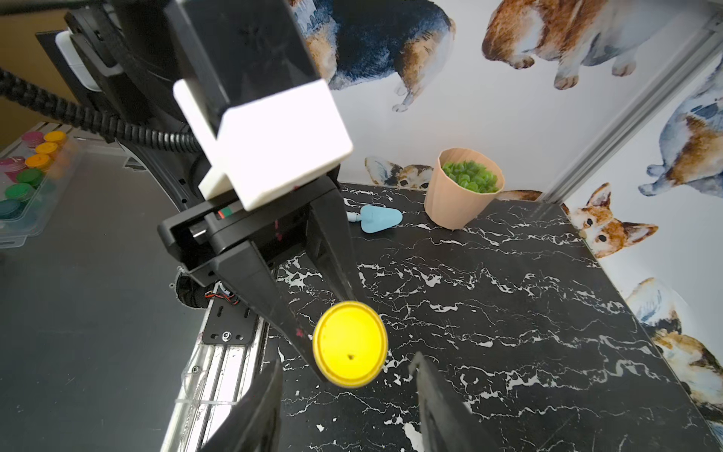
Along the camera's viewing axis, pixel (583,330) is 0.46 metres out.
Along the camera's viewing axis, the blue scoop at (377,219) is 0.53 metres out.
The range from the camera to pixel (167,339) is 0.37 metres.
The distance from the camera to pixel (170,353) comes out to 0.36 metres.
The z-distance from the camera to pixel (285,127) is 0.07 metres.
The distance between the lens and pixel (585,51) is 0.45 metres.
A string stretched from pixel (583,330) to the blue scoop at (377,219) would measure 0.42 metres.
